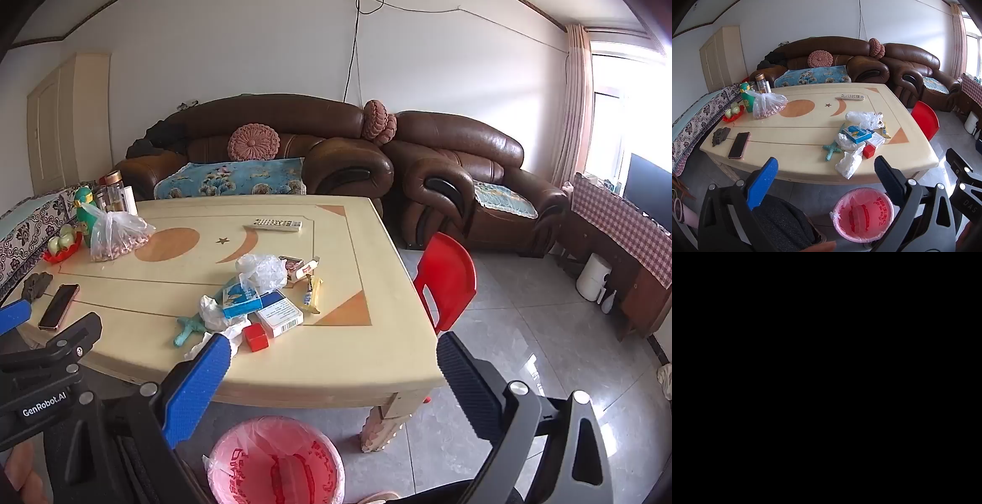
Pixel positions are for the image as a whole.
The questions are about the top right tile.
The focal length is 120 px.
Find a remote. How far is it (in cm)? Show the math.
Position in the image: (852, 97)
Opposite edges: (840, 96), (864, 97)
Size in pixels = √((864 - 840)² + (97 - 96)²) = 24 px
Real size ≈ 14.3 cm
Depth = focal length × real size / size in pixels = 120 × 14.3 / 24 = 71.5 cm
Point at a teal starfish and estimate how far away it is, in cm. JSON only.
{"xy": [832, 150], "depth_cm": 39.3}
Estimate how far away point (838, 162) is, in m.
0.370
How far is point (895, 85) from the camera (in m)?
1.280
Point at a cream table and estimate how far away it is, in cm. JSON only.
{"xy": [798, 140], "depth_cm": 46.1}
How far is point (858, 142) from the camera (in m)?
0.364
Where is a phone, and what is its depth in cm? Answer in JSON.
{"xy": [739, 145], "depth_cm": 42.2}
